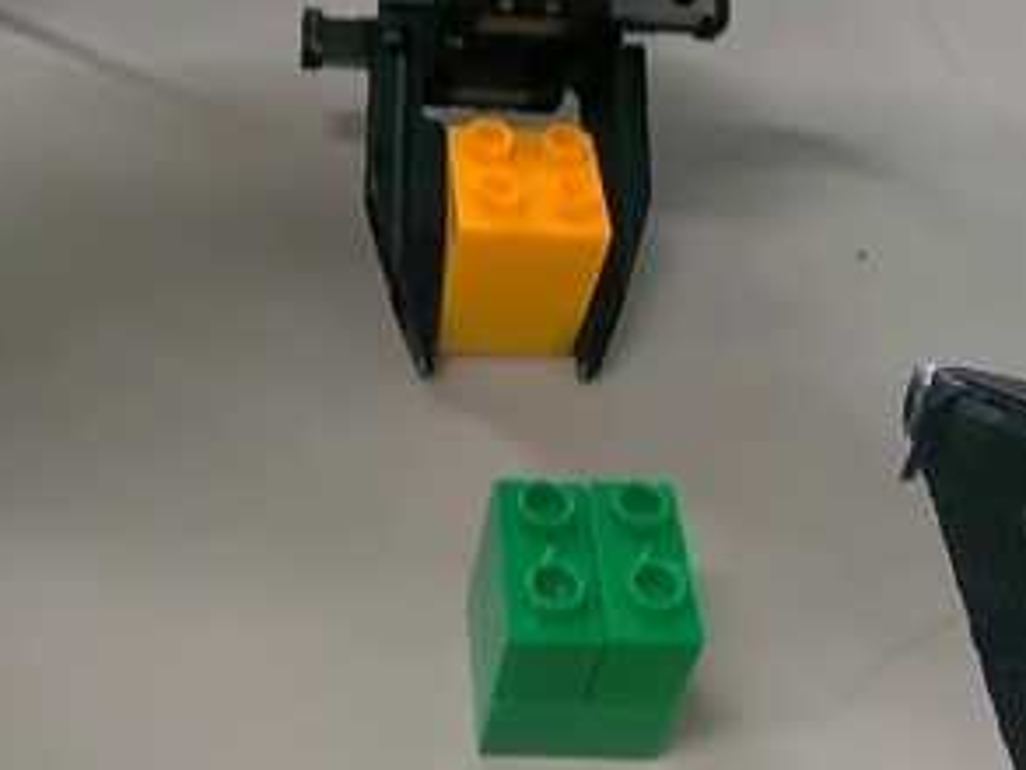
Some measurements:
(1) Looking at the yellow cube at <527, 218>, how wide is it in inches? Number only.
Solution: 1.2
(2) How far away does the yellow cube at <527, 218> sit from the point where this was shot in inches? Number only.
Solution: 10.6
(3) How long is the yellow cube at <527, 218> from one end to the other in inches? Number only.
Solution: 1.8
